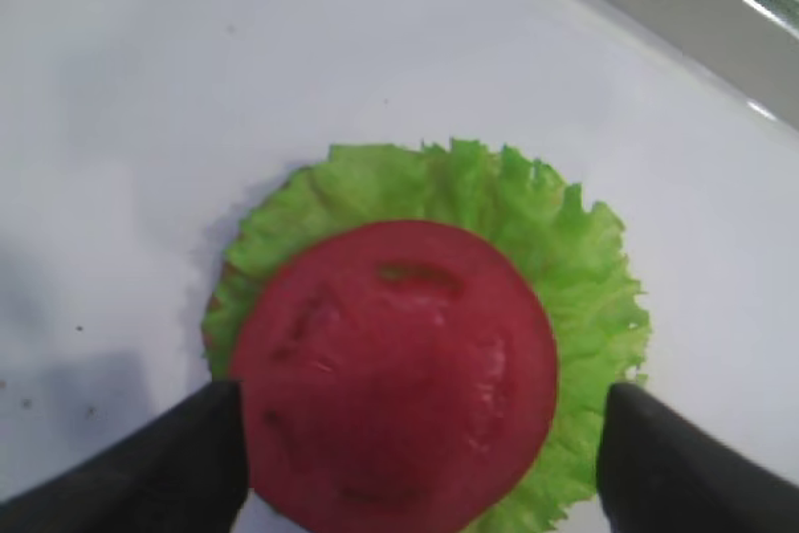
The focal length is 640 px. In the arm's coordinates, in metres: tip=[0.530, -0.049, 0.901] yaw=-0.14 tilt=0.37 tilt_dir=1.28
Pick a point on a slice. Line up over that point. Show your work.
Slice: pixel (392, 363)
Going straight down, the gripper lands at: (417, 404)
Error right in the picture ≈ -0.005 m
Error up in the picture ≈ 0.009 m
Picture right, in the arm's axes = (cos(yaw), sin(yaw)) = (cos(-0.14), sin(-0.14)) = (0.990, -0.140)
Picture up, in the arm's axes = (-sin(yaw), cos(yaw)) = (0.140, 0.990)
Move = error right * picture right + error up * picture up = -0.005 * (0.990, -0.140) + 0.009 * (0.140, 0.990) = (-0.004, 0.010) m
Goal = tip + move = (0.530, -0.049) + (-0.004, 0.010) = (0.526, -0.039) m
Length of the move = sqrt((-0.004)^2 + 0.010^2) = 0.011 m
Lined up already (within 0.02 m)? 0.011 < 0.02, so yes
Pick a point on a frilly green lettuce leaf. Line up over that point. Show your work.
Frilly green lettuce leaf: pixel (508, 198)
Going straight down, the gripper lands at: (417, 404)
Error right in the picture ≈ 0.024 m
Error up in the picture ≈ 0.051 m
Picture right, in the arm's axes = (cos(yaw), sin(yaw)) = (cos(-0.14), sin(-0.14)) = (0.990, -0.140)
Picture up, in the arm's axes = (-sin(yaw), cos(yaw)) = (0.140, 0.990)
Move = error right * picture right + error up * picture up = 0.024 * (0.990, -0.140) + 0.051 * (0.140, 0.990) = (0.031, 0.047) m
Goal = tip + move = (0.530, -0.049) + (0.031, 0.047) = (0.561, -0.002) m
Length of the move = sqrt(0.031^2 + 0.047^2) = 0.056 m
Lined up already (within 0.02 m)? 0.056 >= 0.02, so no
